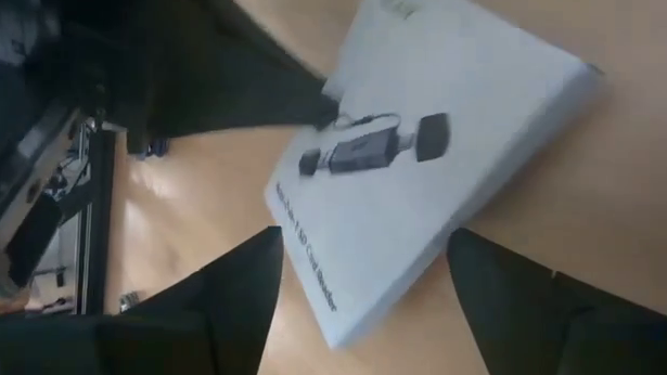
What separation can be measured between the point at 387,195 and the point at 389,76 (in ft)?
0.15

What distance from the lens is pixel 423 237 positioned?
113mm

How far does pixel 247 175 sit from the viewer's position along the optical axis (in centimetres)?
22.8

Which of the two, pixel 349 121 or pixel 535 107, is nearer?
pixel 535 107

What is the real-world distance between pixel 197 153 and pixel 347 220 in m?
0.19

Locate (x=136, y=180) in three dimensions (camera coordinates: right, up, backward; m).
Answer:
(-0.223, 0.008, -0.398)

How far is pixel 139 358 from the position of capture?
0.04 metres

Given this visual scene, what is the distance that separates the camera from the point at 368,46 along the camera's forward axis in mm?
147

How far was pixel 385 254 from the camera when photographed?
0.12m

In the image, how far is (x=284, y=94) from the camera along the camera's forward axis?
0.508ft

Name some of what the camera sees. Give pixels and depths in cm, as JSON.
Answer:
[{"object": "card", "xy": [425, 179], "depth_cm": 11.7}]

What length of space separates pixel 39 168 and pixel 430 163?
0.14m

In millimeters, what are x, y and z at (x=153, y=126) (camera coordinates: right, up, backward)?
(-69, 23, -135)

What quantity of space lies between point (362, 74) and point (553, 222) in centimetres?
9.0

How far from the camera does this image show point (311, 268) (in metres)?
0.15

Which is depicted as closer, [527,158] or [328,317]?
[527,158]

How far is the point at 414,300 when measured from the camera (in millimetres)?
138

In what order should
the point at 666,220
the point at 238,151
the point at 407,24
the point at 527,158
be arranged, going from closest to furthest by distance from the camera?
the point at 666,220, the point at 527,158, the point at 407,24, the point at 238,151
